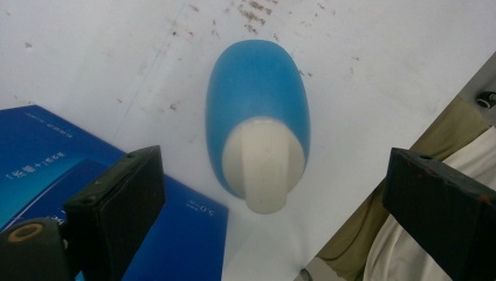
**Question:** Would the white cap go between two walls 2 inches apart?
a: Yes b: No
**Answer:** a

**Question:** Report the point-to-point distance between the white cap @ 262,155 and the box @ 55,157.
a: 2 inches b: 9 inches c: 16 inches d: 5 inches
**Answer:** b

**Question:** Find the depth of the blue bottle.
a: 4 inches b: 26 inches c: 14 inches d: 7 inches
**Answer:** a

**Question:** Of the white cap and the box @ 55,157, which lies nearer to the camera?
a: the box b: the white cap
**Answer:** b

